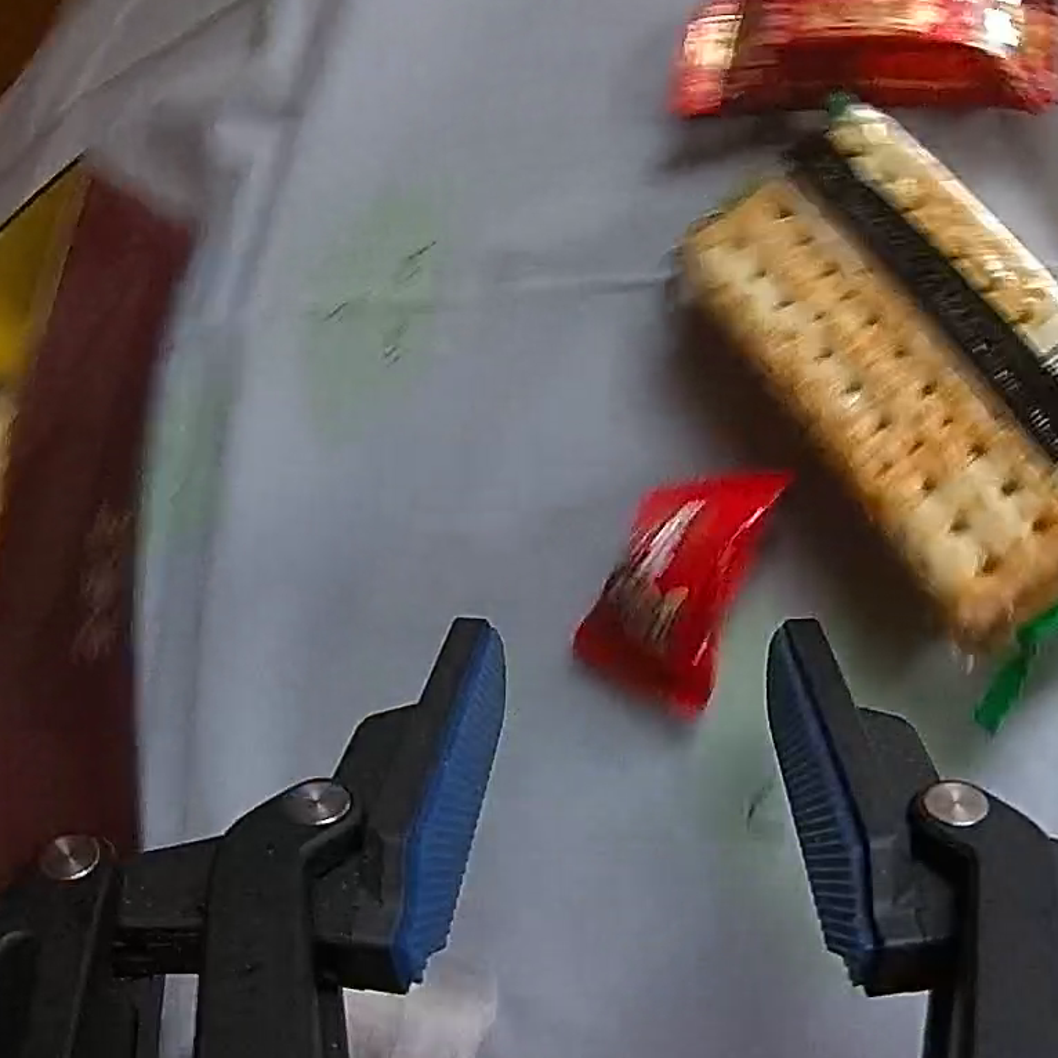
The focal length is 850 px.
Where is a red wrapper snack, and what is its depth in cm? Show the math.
Position in the image: (648, 631)
Edges: (633, 690), (711, 479)
Size in pixels = √((711 − 633)² + (690 − 479)²) = 225 px
Physical size ≈ 3.9 cm
Depth = focal length × physical size / size in pixels = 850 × 3.9 / 225 = 14.7 cm
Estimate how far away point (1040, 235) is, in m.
0.138
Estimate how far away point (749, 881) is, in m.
0.125
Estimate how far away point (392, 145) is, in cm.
21.6
